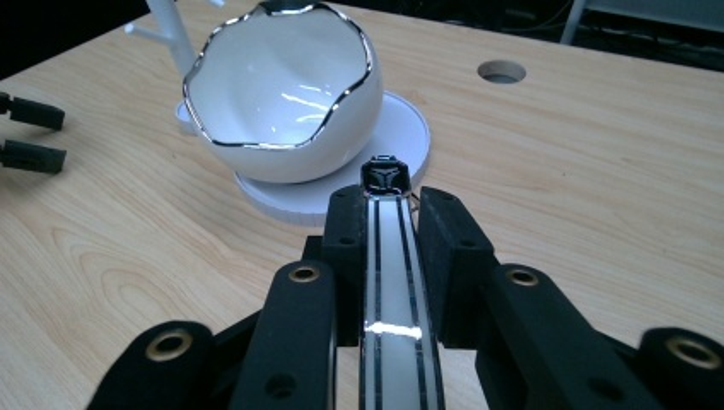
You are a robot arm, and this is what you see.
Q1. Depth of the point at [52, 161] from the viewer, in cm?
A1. about 32.3 cm

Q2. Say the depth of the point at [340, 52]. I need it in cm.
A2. about 27.2 cm

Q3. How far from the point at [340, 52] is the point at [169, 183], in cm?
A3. about 18.2 cm

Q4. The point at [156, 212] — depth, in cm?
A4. about 29.5 cm

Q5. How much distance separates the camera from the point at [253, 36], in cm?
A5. about 28.1 cm

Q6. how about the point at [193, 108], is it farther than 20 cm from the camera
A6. yes

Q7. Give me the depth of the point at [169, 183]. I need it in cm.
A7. about 31.7 cm

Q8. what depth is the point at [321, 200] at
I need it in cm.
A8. about 27.0 cm

